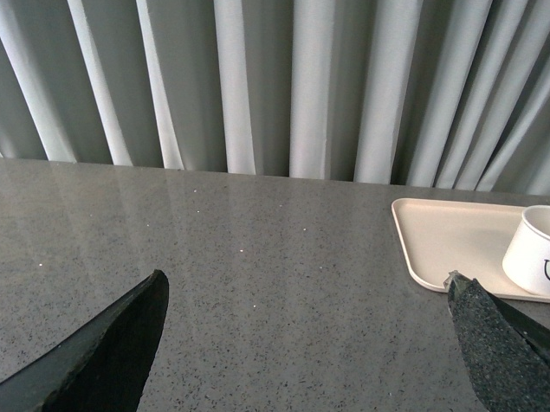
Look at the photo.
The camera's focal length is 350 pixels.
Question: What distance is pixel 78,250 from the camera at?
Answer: 49.4 cm

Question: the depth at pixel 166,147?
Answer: 69.9 cm

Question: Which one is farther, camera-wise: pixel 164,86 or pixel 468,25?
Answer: pixel 164,86

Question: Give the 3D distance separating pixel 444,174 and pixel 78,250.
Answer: 64.5 cm

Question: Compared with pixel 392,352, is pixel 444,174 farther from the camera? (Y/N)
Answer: Y

